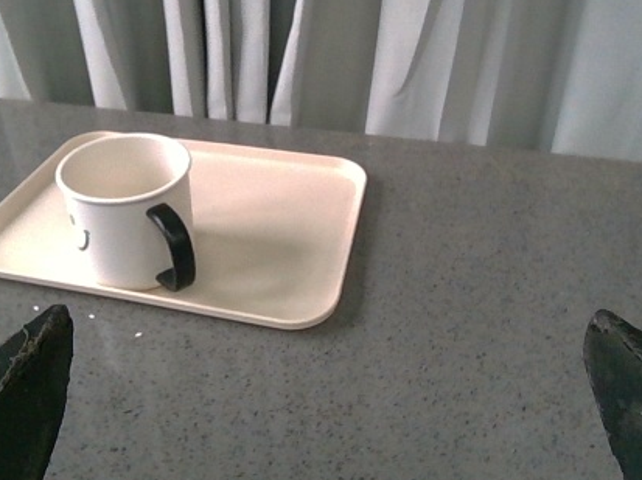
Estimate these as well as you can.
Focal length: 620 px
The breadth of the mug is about 0.081 m.
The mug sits 0.493 m from the camera.
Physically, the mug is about 0.118 m in length.
